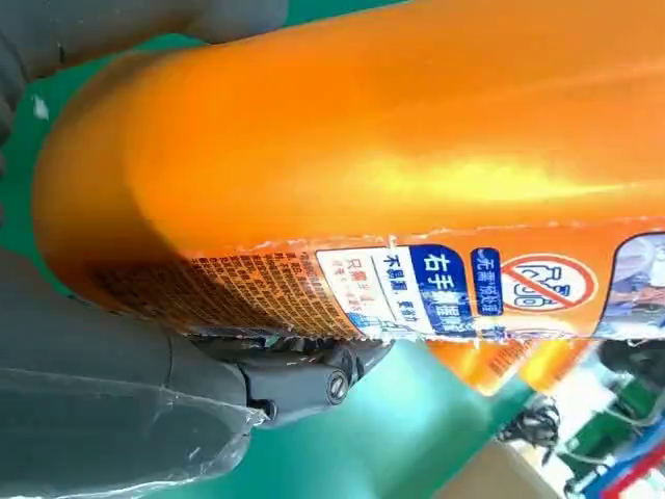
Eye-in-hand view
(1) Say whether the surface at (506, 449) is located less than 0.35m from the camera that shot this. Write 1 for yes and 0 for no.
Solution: 0
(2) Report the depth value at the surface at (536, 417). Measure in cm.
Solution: About 71.3cm.
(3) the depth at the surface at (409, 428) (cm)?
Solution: Close to 49.3cm.
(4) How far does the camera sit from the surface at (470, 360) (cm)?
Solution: Close to 31.9cm.
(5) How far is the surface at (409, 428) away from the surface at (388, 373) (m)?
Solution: roughly 0.135m
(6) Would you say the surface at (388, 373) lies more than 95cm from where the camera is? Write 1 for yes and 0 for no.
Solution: 0
